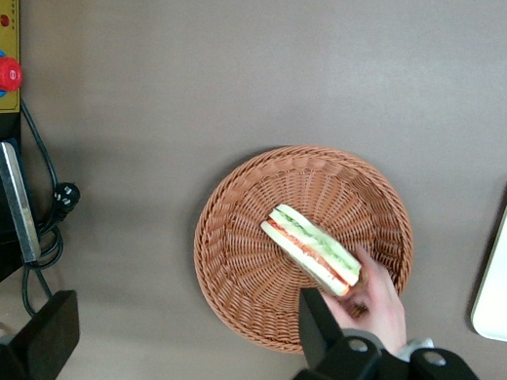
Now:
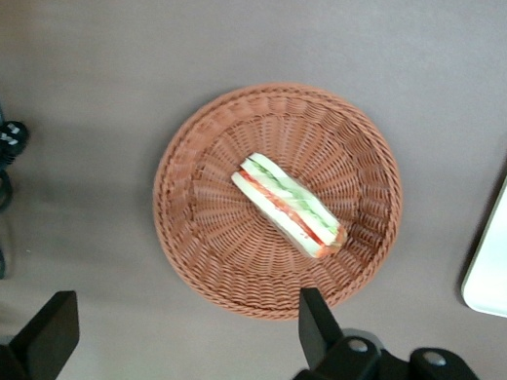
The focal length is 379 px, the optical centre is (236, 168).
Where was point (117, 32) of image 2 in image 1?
[157, 104]
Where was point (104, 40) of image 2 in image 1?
[146, 111]
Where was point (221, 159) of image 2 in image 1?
[251, 210]
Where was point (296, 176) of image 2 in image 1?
[318, 223]
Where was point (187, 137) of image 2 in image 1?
[223, 195]
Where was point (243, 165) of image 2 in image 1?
[271, 215]
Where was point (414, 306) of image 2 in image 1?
[429, 335]
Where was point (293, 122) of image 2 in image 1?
[313, 176]
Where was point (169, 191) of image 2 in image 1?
[207, 241]
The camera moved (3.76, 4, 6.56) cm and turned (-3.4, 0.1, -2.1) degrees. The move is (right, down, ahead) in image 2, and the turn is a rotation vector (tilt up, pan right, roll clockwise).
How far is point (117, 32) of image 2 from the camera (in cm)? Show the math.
Match in image 1: (157, 104)
Lens distortion: small
With the camera's turn undone = (157, 104) rotated by (3.4, -0.1, 2.1) degrees = (158, 78)
Disparity in y = 78 - 32 = 46 px
Pixels from centre = 78 - 168 = -90 px
Depth = (focal length × move down - pixels from centre × move ahead) / disparity = (379 × 4 - (-90) × 6.56) / 46 = (1516 - (-590.4)) / 46 = 2106.4 / 46 = 45.8 cm
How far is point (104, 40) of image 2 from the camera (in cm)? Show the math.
Match in image 1: (146, 111)
Lens distortion: small
With the camera's turn undone = (146, 111) rotated by (3.4, -0.1, 2.1) degrees = (147, 84)
Disparity in y = 84 - 40 = 44 px
Pixels from centre = 84 - 168 = -84 px
Depth = (focal length × move down - pixels from centre × move ahead) / disparity = (379 × 4 - (-84) × 6.56) / 44 = (1516 - (-551.04)) / 44 = 2067.04 / 44 = 47.0 cm
